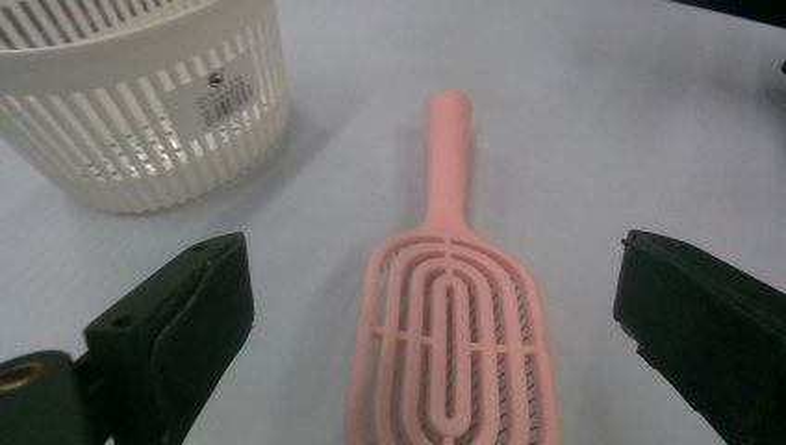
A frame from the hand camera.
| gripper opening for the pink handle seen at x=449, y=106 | 2.1 cm. |
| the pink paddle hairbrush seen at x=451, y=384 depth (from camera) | 14.6 cm. |
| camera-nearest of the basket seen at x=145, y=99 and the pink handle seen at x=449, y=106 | The basket. |
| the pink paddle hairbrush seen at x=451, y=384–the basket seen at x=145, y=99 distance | 17.3 cm. |
